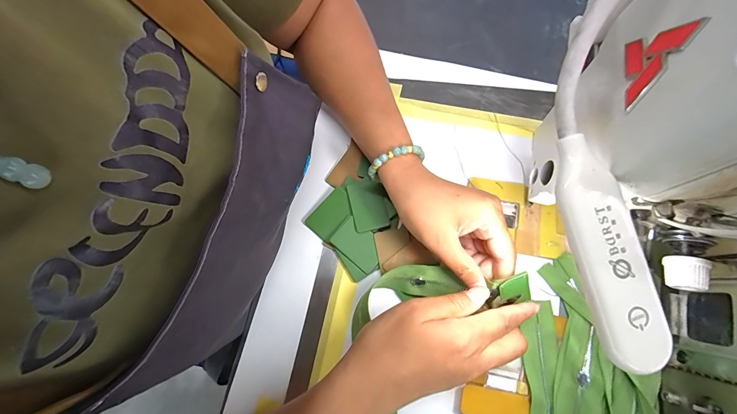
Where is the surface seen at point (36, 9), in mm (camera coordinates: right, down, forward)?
(-134, -80, 128)

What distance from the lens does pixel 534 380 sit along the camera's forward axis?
286 mm

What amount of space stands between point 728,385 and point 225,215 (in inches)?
13.95

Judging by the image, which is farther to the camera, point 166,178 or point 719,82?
point 166,178

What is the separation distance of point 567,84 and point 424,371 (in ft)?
0.626

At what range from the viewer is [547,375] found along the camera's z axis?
11.30 inches

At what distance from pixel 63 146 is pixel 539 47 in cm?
44.5

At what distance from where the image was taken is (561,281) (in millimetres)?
302

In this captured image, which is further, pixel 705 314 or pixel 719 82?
pixel 705 314

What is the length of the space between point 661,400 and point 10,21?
456 millimetres

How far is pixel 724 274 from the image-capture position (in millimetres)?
239

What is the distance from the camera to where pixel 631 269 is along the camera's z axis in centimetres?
13.8

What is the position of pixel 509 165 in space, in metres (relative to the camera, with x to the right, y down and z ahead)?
(0.154, -0.045, 0.345)

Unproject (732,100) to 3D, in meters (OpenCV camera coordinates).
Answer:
(0.125, -0.037, 0.109)

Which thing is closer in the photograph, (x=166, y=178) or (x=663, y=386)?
(x=166, y=178)

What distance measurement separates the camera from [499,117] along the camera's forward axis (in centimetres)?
35.5

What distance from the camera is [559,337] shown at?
297 millimetres

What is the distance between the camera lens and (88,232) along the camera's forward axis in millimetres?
148

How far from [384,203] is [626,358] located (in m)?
0.225

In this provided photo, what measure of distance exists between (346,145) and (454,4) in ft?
0.782

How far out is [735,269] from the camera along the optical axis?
23.3cm

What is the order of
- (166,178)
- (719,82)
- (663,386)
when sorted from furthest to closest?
(663,386), (166,178), (719,82)

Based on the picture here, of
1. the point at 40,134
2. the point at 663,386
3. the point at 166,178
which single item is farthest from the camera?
the point at 663,386
